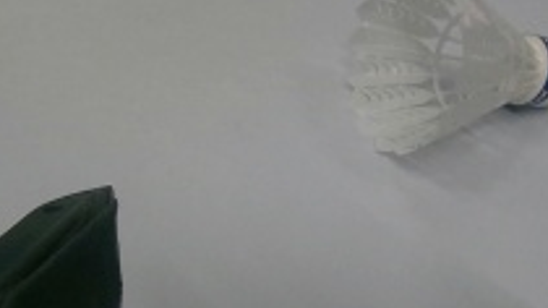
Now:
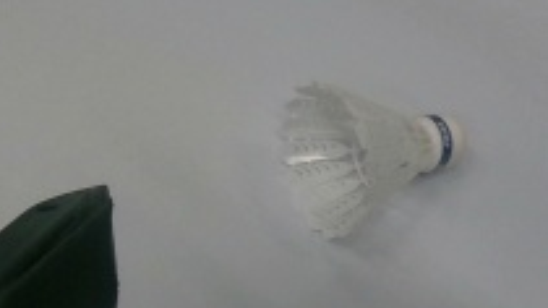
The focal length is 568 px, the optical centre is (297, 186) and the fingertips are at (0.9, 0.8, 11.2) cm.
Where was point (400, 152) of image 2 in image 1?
[495, 73]
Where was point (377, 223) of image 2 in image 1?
[462, 154]
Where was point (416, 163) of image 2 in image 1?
[513, 89]
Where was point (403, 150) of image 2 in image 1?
[499, 70]
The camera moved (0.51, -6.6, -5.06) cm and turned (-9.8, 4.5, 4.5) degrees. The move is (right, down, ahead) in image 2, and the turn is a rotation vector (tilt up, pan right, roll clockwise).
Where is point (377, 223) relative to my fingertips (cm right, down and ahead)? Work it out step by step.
In image 1: (462, 154)
Lens distortion: small
Without the rotation = (462, 154) rotated by (9.8, -4.5, -4.5) degrees = (411, 45)
Shift in y = 45 - 223 = -178 px
Pixels from centre = 45 - 186 = -141 px
Depth = (focal length * move down - pixels from centre * move ahead) / shift = (568 * (-6.6) - (-141) * (-5.06)) / (-178) = (-3748.8 - 713.46) / (-178) = -4462.26 / (-178) = 25.1 cm
Right of the camera = (x - centre x) * depth / focal length = (377 - 297) * 25.1 / 568 = 3.5 cm
Down from the camera = (y - centre y) * depth / focal length = (223 - 186) * 25.1 / 568 = 1.6 cm
Offset = (right, down, depth) - fingertips = (3.5, 1.6, 25.1) - (0.9, 0.8, 11.2) = (2.6, 0.8, 13.9) cm
Would closing now pinch that exact spot? no
